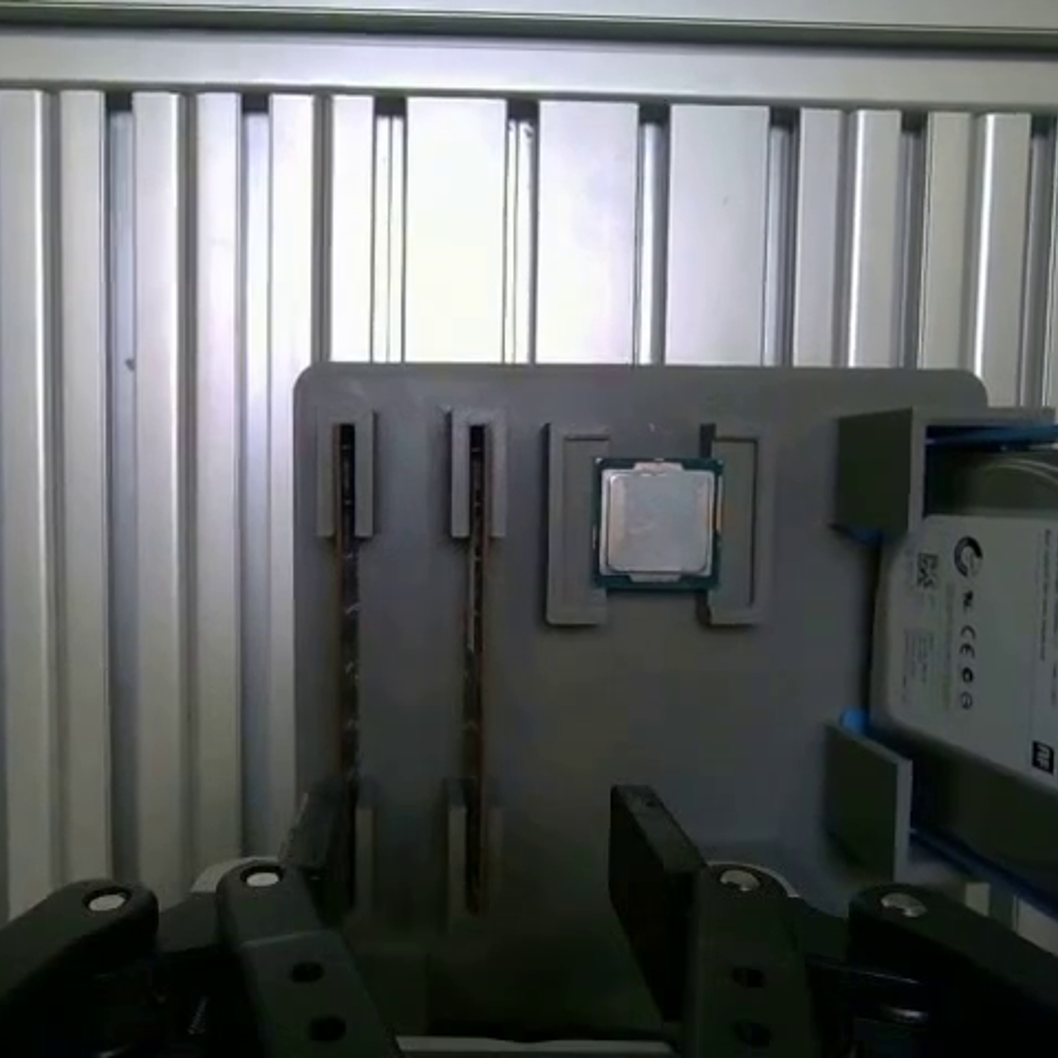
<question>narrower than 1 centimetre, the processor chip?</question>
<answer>No</answer>
